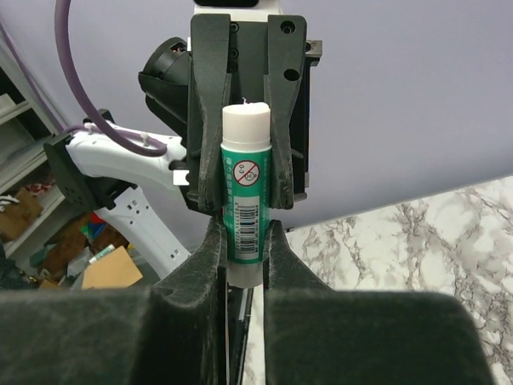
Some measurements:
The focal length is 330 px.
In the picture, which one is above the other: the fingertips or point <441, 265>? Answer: The fingertips.
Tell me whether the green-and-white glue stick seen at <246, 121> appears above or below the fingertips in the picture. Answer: Above.
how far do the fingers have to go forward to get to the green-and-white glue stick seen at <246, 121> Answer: 0.8 cm.
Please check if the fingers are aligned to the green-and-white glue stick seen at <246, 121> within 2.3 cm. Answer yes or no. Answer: No.
